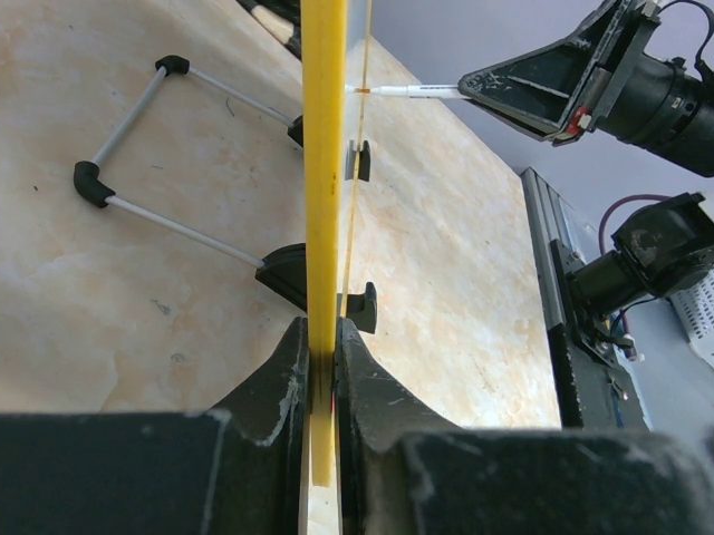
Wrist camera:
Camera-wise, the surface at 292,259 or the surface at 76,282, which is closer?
surface at 76,282
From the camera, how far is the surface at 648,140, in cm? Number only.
37.3
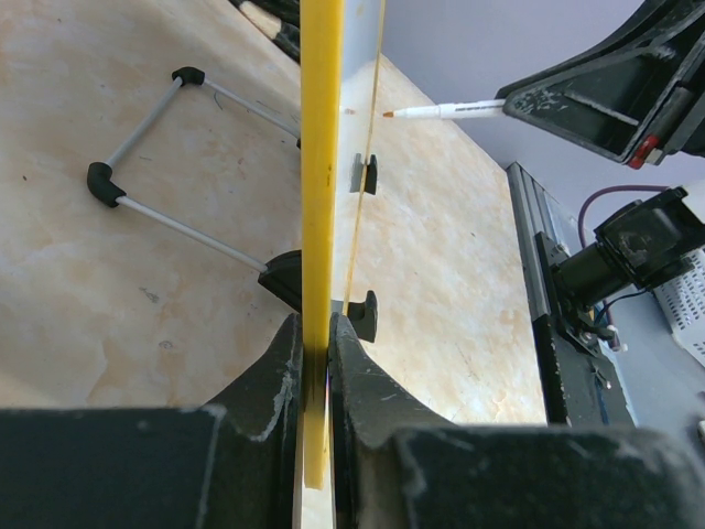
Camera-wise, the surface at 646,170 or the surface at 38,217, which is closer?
surface at 38,217
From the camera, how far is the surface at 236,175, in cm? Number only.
31.3
